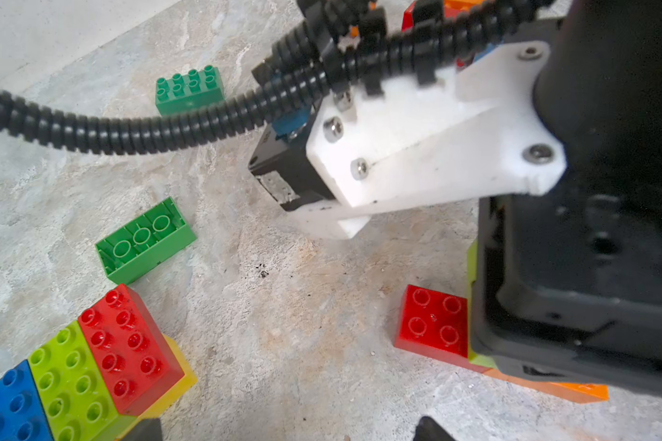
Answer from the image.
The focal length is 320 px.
How far should the hand move laterally to line up with the green brick at pixel (151,238)? Left: 97 millimeters.
If the hand keeps moving straight where it points, how far until the fingertips are level with the green brick at pixel (151,238)? 141 millimeters.
